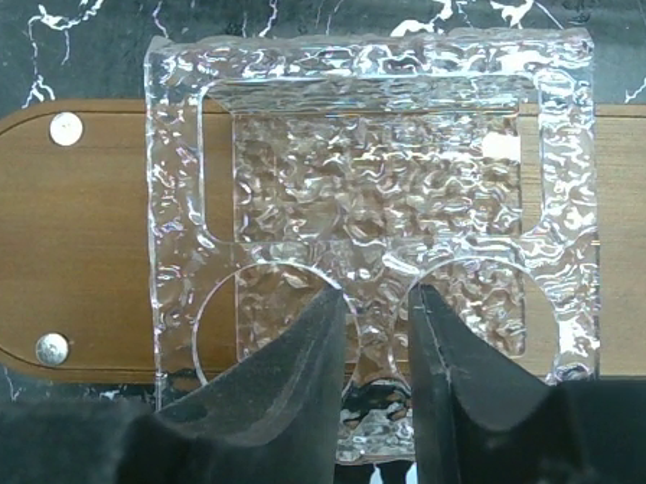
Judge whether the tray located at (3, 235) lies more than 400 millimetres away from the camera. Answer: No.
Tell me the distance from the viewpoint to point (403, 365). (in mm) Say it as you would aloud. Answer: One hundred fifty-four millimetres.
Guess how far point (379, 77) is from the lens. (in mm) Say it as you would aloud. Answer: One hundred forty-two millimetres.
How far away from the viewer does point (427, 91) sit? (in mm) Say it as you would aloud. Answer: One hundred forty-nine millimetres.
